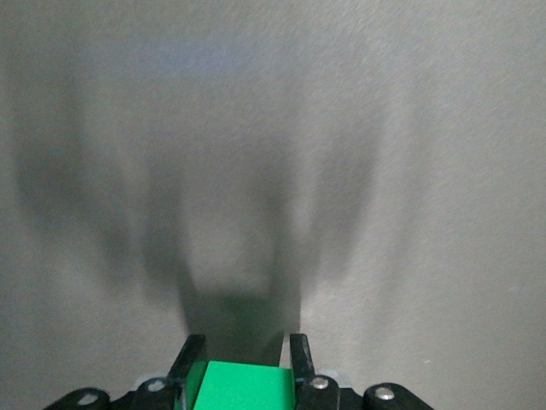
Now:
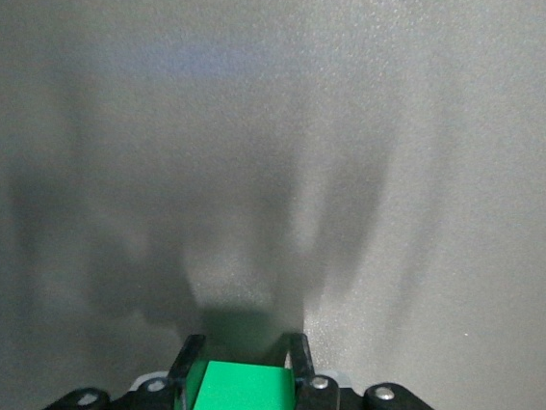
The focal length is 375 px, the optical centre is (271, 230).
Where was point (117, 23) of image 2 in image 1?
[82, 101]
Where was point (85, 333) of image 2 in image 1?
[73, 374]
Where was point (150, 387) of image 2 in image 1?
on the gripper
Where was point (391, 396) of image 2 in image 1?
on the gripper
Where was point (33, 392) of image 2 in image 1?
out of view
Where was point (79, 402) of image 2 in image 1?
on the gripper
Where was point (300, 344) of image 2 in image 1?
on the gripper
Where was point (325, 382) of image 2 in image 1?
on the gripper
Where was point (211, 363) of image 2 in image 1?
on the gripper
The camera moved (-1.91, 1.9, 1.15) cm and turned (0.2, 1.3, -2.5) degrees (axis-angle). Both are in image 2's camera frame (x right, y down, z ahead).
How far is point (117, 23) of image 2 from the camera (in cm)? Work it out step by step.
Same point in image 1: (82, 101)
Lens distortion: small
Corrected for the turn = (82, 101) rotated by (-0.2, -1.3, 2.5) degrees = (77, 93)
Disparity in y = 93 - 23 = 70 px
Pixels from centre = 93 - 230 = -137 px
Depth = (focal length · move down - pixels from centre · move ahead) / disparity = (375 · 1.9 - (-137) · 1.15) / 70 = (712.5 - (-157.55)) / 70 = 870.05 / 70 = 12.4 cm
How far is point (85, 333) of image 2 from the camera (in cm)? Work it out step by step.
Same point in image 1: (73, 374)
Lens distortion: small
Corrected for the turn = (73, 374) rotated by (-0.2, -1.3, 2.5) degrees = (55, 368)
Disparity in y = 368 - 333 = 35 px
Pixels from centre = 368 - 230 = 138 px
Depth = (focal length · move down - pixels from centre · move ahead) / disparity = (375 · 1.9 - 138 · 1.15) / 35 = (712.5 - 158.7) / 35 = 553.8 / 35 = 15.8 cm
